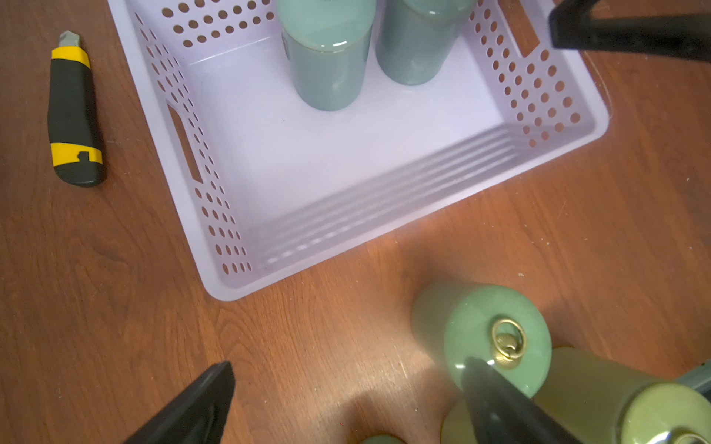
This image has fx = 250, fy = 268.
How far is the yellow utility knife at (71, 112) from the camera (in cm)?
26.0
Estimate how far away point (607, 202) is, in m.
0.282
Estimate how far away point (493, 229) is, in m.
0.272
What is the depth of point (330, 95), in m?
0.250
